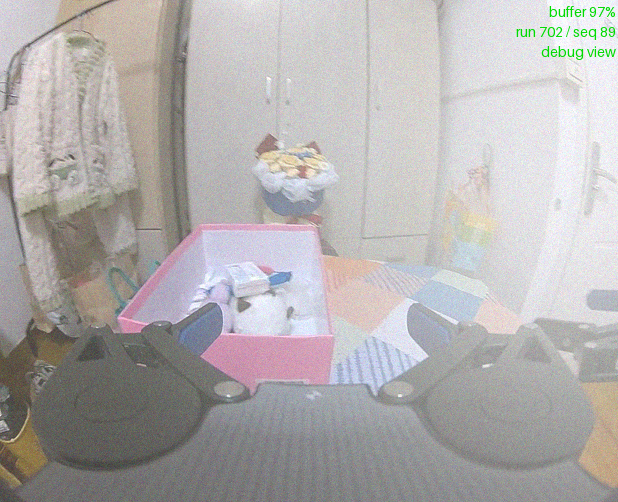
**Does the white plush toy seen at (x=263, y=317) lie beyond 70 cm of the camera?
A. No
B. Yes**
A

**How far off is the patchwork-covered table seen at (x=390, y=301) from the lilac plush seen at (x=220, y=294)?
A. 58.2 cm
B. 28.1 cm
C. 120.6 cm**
B

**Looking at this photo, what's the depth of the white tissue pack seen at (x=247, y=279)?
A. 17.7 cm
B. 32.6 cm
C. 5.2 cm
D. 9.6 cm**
B

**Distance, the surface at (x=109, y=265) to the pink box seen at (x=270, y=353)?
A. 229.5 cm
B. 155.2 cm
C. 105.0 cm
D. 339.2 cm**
C

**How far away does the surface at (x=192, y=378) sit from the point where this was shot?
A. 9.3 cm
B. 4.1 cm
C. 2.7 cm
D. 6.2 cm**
D

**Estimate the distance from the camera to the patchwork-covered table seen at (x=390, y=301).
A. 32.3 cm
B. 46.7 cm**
B

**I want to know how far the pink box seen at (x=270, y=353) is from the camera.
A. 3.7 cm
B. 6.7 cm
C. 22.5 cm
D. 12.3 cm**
C

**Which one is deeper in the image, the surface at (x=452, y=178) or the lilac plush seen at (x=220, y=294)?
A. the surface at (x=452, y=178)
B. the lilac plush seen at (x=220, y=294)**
A

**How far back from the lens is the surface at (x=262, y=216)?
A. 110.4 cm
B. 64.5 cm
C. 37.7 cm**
A

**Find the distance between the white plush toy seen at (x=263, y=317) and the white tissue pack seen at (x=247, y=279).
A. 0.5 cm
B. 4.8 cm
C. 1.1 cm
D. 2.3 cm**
B

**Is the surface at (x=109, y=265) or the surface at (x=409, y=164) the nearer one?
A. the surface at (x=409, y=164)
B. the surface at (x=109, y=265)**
B

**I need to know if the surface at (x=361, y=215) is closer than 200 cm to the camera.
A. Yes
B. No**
A

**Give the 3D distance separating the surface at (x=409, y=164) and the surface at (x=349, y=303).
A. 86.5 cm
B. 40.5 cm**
A

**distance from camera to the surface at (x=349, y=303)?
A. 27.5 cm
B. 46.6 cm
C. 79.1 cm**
B

